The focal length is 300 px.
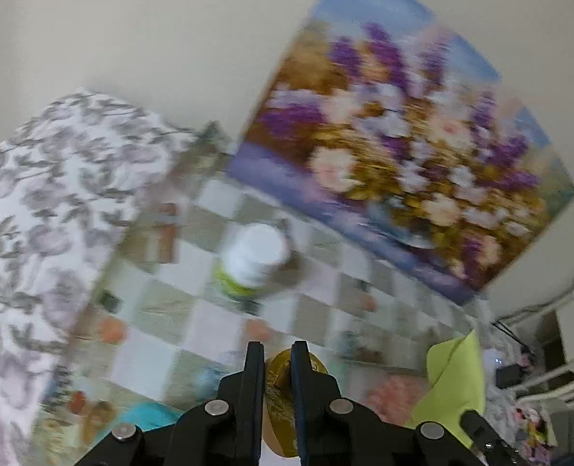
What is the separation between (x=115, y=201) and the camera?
14.13 inches

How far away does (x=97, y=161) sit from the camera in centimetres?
38.0

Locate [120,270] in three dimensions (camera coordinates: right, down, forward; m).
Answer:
(-0.189, 0.038, 0.299)

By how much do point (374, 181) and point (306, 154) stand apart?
11.6cm

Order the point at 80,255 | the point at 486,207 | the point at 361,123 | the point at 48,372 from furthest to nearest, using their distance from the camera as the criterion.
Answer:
1. the point at 486,207
2. the point at 361,123
3. the point at 80,255
4. the point at 48,372

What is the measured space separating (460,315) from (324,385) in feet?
2.085

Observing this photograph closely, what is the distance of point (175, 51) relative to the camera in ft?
1.402

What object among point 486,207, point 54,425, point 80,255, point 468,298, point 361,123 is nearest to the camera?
point 54,425

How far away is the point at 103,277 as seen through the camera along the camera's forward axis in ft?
0.908

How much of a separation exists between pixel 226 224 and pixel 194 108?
24.5 centimetres

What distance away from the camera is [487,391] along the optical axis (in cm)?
47.1

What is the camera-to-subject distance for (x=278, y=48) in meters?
0.410

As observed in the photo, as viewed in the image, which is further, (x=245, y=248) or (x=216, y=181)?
(x=216, y=181)

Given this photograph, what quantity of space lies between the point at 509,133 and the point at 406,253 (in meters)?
0.302

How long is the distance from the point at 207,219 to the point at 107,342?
21.7 cm

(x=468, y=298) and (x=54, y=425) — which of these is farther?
(x=468, y=298)

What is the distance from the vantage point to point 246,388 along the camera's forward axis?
78 mm

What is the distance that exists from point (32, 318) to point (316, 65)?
1.554 feet

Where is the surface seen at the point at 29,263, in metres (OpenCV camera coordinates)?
(-0.307, 0.023, 0.255)

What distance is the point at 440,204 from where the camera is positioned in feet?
1.527

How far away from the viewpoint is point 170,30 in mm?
400

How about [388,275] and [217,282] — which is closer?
[217,282]

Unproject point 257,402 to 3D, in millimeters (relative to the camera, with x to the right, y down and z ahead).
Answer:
(-8, 48, 74)
